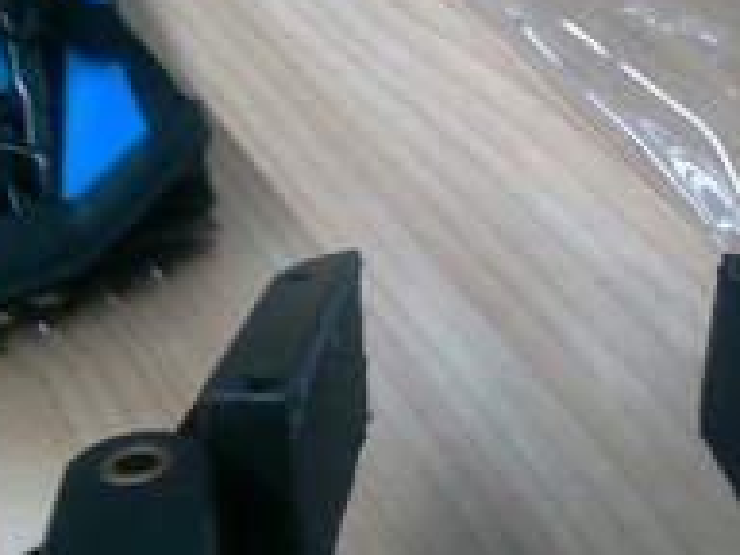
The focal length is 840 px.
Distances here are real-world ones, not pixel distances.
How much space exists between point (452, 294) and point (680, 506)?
51mm

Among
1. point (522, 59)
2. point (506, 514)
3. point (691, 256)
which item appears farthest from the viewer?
point (522, 59)

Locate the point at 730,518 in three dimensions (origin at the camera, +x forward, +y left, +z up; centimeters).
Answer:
(12.2, -5.5, -3.7)

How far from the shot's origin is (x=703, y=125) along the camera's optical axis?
165mm

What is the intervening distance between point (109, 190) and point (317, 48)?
69 mm

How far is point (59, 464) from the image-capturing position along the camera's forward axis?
5.22 inches

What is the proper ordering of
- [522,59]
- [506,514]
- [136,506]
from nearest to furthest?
[136,506], [506,514], [522,59]

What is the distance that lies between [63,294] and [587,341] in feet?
0.29

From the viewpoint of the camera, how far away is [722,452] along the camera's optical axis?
94 mm

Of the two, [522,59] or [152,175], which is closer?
[152,175]

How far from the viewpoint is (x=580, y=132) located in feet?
0.54

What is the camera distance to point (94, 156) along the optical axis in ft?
0.43

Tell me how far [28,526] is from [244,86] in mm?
92

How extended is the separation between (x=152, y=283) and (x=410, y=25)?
8.0 cm

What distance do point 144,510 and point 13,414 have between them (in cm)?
8.5

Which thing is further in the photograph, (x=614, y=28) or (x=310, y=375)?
(x=614, y=28)

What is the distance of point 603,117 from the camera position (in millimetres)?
167

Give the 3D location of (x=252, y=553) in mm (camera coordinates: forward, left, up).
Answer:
(73, 10, -24)

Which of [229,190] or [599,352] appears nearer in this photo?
[599,352]

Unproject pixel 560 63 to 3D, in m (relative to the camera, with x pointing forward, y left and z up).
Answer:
(0.175, -0.041, 0.045)

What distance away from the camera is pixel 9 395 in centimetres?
13.9

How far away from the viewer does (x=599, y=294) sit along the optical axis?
14.5 cm

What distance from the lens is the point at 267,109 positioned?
0.17 meters
